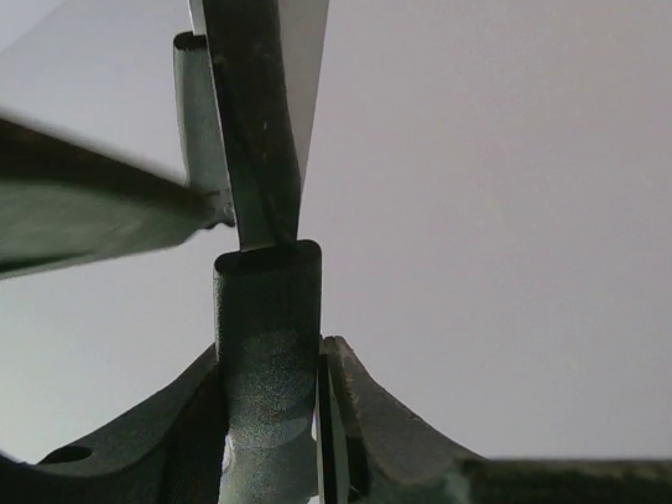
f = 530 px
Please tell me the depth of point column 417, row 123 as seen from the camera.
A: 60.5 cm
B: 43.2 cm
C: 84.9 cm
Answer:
A: 60.5 cm
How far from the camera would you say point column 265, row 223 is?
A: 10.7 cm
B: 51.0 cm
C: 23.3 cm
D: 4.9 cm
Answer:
A: 10.7 cm
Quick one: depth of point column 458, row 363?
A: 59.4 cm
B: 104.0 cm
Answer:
A: 59.4 cm
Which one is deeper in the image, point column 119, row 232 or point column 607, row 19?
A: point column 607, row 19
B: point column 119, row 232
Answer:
A: point column 607, row 19
